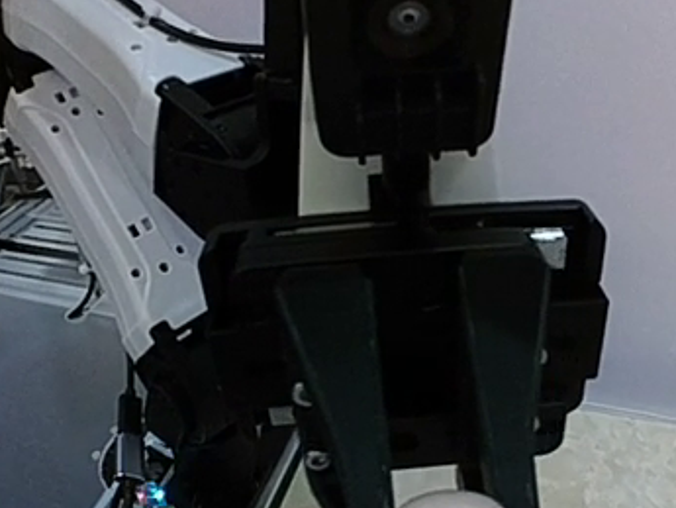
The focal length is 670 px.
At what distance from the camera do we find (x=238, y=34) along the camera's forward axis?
0.552 metres

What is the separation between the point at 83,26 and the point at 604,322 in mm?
300

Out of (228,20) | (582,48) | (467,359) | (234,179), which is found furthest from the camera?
(228,20)

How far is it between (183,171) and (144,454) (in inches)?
7.14

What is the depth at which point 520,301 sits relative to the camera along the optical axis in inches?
5.25

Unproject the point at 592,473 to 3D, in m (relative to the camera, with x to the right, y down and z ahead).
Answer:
(0.197, 0.170, 0.474)

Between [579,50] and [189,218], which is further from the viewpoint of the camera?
[579,50]

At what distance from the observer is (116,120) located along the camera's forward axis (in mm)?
328

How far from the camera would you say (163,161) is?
0.976 feet

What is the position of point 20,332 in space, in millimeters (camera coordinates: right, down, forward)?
(-342, 74, 661)

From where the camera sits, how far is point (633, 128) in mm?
473

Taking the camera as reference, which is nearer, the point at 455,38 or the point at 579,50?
the point at 455,38

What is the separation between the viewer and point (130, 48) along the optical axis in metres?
0.318

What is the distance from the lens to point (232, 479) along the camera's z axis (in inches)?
17.88

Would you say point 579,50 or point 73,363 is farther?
point 73,363

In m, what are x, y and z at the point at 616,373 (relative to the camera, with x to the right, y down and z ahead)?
(0.259, 0.109, 0.578)

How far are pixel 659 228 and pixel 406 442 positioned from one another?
418mm

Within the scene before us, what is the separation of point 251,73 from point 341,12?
0.219 meters

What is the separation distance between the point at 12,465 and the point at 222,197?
37.7 centimetres

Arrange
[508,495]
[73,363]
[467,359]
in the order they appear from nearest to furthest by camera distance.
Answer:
[508,495], [467,359], [73,363]

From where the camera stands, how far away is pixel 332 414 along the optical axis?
119 mm

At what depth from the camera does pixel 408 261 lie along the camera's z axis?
147 millimetres

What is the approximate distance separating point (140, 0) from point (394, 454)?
0.300 m
